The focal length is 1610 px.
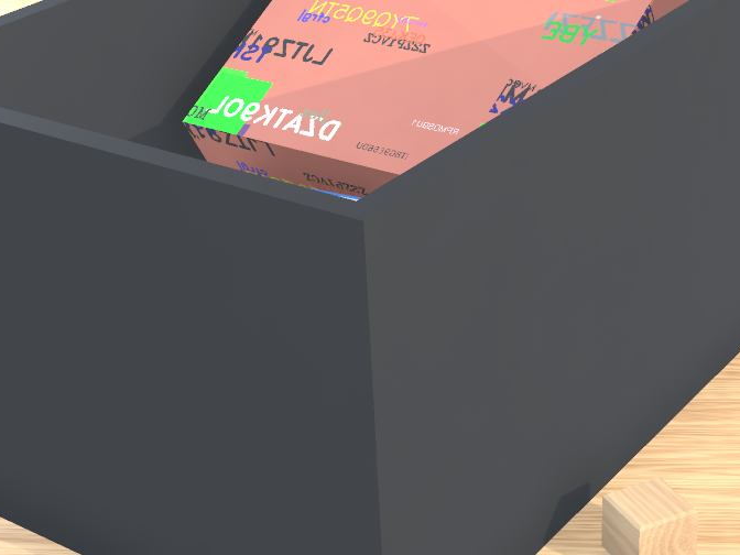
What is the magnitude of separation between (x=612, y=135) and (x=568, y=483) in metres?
0.169

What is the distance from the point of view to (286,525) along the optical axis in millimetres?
665

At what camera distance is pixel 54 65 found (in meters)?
0.824

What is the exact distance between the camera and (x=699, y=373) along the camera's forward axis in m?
0.866

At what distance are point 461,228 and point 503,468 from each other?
5.16 inches

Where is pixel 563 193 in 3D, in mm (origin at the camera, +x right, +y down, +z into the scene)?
(83, -36, 688)

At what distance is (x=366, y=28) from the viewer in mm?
880

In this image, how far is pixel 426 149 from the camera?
809 mm

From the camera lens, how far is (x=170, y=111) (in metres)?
0.903

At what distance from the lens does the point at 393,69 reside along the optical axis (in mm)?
852

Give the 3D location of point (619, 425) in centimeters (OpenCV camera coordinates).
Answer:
(12.3, 7.3, 79.5)

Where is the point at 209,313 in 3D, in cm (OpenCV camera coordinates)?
(-6.4, 1.4, 64.0)

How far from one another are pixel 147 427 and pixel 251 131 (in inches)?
8.66

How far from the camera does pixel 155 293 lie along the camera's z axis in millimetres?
656

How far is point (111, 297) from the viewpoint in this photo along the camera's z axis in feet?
2.213

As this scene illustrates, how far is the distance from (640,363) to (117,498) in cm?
26.4
